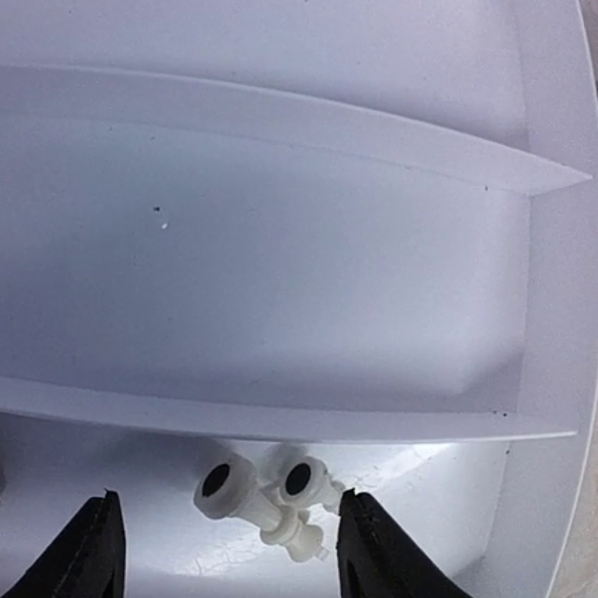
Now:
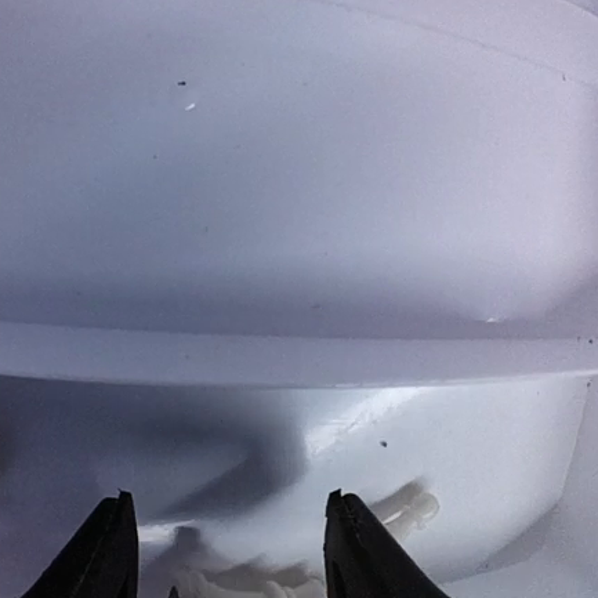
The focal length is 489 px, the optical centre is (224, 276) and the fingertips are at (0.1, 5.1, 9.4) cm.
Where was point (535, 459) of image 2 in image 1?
[457, 514]
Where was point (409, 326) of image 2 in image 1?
[342, 400]
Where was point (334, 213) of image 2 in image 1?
[280, 311]
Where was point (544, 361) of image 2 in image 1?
[469, 429]
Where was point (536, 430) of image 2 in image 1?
[457, 490]
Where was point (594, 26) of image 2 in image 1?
[522, 157]
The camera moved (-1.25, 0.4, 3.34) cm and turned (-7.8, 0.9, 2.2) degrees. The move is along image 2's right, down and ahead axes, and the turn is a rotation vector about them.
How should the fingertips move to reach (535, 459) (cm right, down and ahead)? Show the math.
Match in image 1: (457, 514)
Lens distortion: too large to triangulate
Depth ≈ 12.1 cm
Right of the camera ≈ 9.5 cm
Down from the camera ≈ 5.6 cm
From the fingertips = (right, down, depth) − fingertips = (9.5, 5.6, 12.1) − (0.1, 5.1, 9.4) = (9.4, 0.5, 2.7) cm
Would closing now pinch that exact spot? no
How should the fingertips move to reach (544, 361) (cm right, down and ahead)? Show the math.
Match in image 1: (469, 429)
Lens distortion: too large to triangulate
Depth ≈ 10.5 cm
Right of the camera ≈ 8.2 cm
Down from the camera ≈ 2.1 cm
From the fingertips = (right, down, depth) − fingertips = (8.2, 2.1, 10.5) − (0.1, 5.1, 9.4) = (8.1, -3.0, 1.1) cm
Would closing now pinch that exact spot? no
